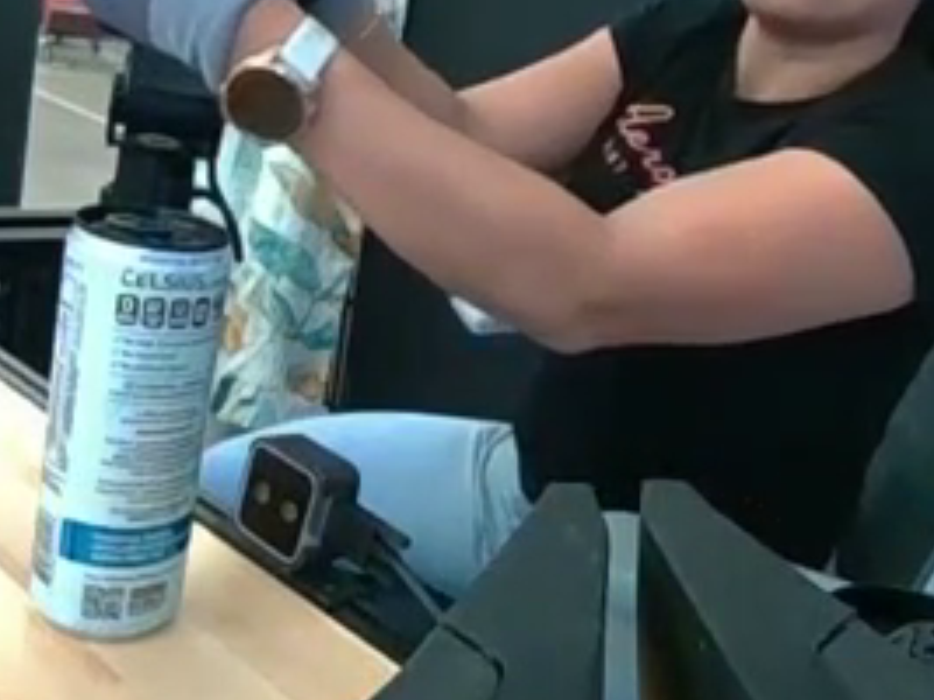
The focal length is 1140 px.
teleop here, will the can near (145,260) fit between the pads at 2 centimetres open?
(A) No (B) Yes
A

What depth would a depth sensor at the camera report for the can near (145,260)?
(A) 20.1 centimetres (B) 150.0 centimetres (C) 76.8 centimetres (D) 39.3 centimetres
D

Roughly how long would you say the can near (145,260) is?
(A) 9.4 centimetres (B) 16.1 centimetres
B

